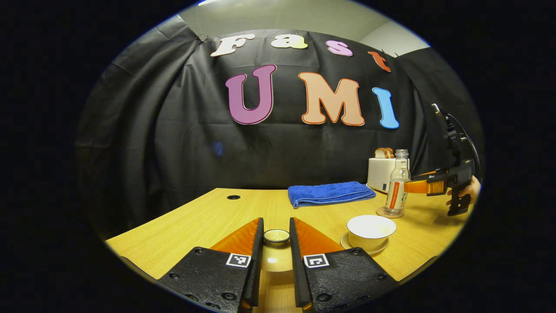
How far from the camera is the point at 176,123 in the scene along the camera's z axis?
511mm

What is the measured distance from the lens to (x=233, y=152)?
2.059 ft

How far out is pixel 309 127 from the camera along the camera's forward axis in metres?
0.595

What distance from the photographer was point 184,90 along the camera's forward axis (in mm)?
513

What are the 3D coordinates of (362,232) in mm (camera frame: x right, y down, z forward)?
(121, 117, 144)

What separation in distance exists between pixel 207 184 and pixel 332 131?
0.661m

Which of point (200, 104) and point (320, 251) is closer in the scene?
point (320, 251)

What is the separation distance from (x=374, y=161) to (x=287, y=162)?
0.413 meters

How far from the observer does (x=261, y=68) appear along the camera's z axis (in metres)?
0.487

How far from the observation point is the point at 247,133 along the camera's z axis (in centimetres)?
61.9

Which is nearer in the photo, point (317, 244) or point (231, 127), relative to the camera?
point (317, 244)

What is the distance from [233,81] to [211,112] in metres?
0.213

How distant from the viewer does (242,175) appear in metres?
0.637

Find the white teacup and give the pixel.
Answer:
[372,228]

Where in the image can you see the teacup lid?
(276,235)

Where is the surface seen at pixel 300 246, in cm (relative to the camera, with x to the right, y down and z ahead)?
(1.8, 7.5, 8.6)

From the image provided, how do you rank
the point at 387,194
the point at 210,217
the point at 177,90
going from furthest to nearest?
the point at 177,90, the point at 387,194, the point at 210,217

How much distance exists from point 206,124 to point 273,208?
523 millimetres

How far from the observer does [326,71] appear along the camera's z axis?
1.854ft

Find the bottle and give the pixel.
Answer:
(397, 189)
